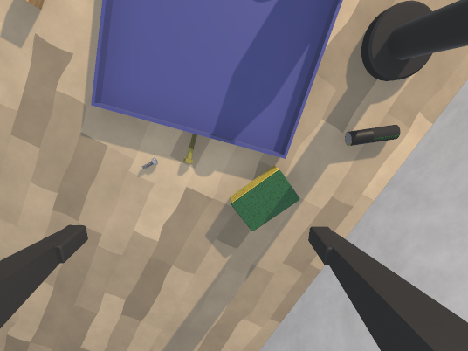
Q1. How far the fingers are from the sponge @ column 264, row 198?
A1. Close to 29.2 cm.

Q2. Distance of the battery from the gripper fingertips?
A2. Around 37.1 cm, I'd say.

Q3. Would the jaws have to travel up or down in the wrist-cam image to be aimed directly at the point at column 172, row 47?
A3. Up, in its own frame.

